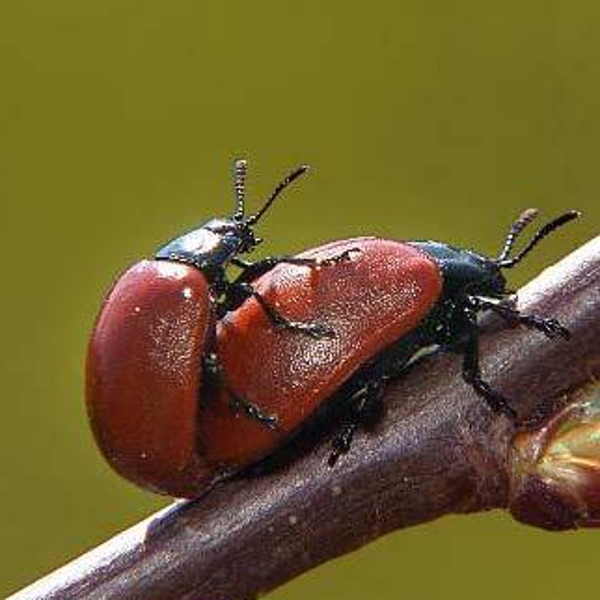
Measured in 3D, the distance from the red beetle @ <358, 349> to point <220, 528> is 0.6 centimeters.
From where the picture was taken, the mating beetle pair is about 6.7 centimeters away.
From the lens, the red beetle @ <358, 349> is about 6.7 centimeters away.
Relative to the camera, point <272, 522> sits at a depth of 6.4 centimeters.
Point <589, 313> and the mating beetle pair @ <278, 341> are 0.9 centimeters apart.
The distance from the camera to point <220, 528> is 6.4 centimeters.
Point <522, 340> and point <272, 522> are 0.8 centimeters apart.
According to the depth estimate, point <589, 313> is 6.3 centimeters from the camera.
